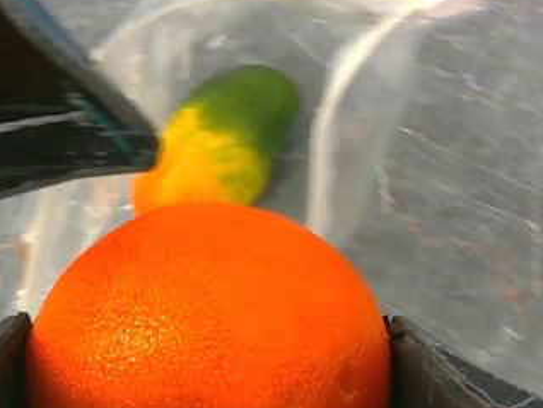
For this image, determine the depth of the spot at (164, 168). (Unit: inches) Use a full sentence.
The z-distance from the camera to the spot at (164, 168) is 13.7in.
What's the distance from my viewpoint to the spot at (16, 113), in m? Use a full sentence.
Measured from the camera, the spot at (16, 113) is 0.185m away.
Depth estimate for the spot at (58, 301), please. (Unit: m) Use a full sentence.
The spot at (58, 301) has a depth from the camera of 0.121m.
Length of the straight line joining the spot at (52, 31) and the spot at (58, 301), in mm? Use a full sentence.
Measured in 3D, the distance from the spot at (52, 31) to the spot at (58, 301) is 91mm.
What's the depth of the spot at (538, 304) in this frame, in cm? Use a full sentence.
Measured from the camera, the spot at (538, 304) is 33.7cm away.
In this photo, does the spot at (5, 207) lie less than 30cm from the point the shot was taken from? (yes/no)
no
